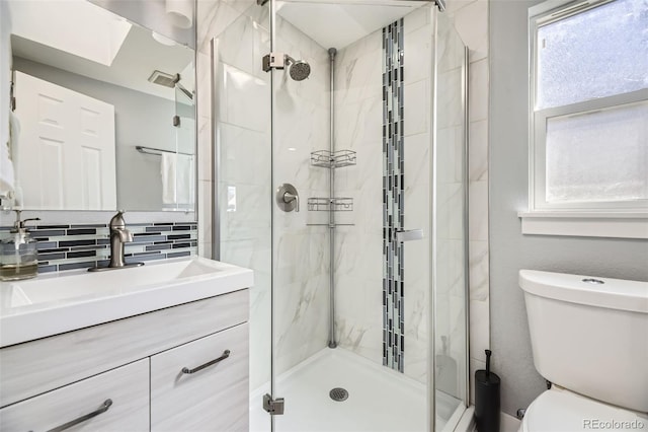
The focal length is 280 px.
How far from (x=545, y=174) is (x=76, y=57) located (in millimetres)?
1948

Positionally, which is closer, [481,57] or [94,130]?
[94,130]

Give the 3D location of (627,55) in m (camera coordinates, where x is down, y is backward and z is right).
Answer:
(-0.65, -1.14, 1.23)

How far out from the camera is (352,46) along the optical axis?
1377mm

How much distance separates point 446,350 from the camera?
1248 millimetres

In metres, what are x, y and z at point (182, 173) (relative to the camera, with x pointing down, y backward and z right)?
(-0.19, -1.25, -0.63)

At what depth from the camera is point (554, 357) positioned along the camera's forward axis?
1054 millimetres

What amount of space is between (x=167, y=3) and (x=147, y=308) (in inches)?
50.2

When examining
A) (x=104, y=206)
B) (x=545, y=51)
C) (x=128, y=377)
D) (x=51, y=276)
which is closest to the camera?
(x=128, y=377)

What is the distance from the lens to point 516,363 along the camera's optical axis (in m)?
1.32

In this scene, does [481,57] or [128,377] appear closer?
[128,377]

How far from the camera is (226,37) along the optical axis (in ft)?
4.32

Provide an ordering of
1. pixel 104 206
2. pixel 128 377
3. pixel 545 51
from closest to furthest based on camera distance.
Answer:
pixel 128 377, pixel 104 206, pixel 545 51

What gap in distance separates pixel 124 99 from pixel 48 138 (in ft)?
0.95

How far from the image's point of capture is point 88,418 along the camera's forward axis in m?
0.59

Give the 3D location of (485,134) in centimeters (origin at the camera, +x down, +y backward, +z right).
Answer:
(-41, -141, 81)

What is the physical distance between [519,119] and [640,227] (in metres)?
0.62

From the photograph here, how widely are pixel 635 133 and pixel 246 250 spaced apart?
168 cm

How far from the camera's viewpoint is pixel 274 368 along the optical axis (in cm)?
121

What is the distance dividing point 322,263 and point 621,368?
3.84 feet

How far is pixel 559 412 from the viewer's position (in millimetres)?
897

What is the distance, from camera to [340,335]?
1.59 metres
